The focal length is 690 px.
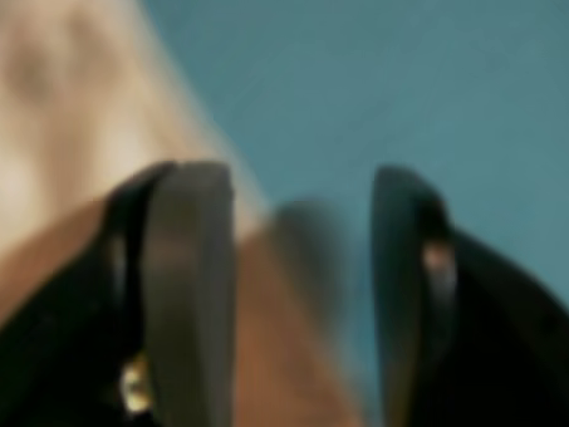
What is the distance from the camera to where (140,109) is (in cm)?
13.2

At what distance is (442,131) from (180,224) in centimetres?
6.6

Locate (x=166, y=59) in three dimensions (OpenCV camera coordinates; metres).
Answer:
(-0.023, -0.030, 0.136)

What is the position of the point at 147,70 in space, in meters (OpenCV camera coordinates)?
(-0.026, -0.027, 0.132)

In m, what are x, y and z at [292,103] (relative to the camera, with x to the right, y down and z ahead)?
(0.002, -0.021, 0.135)

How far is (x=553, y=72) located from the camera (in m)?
0.136

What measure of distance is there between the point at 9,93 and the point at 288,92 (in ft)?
0.174

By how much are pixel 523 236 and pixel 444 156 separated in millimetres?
22

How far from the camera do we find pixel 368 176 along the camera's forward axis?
0.134 m

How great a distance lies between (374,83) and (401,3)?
0.66 inches

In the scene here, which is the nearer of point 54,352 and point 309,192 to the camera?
point 54,352

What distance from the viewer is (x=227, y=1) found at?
13.7cm

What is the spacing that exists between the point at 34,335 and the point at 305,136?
71 mm

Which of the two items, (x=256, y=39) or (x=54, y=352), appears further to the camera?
(x=256, y=39)

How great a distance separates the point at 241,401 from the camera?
13.0 centimetres

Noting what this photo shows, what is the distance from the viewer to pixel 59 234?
0.131m

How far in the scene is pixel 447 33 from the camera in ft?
0.448

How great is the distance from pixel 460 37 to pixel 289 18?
0.110 ft

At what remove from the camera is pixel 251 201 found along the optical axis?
0.134 metres

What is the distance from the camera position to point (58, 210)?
0.132m
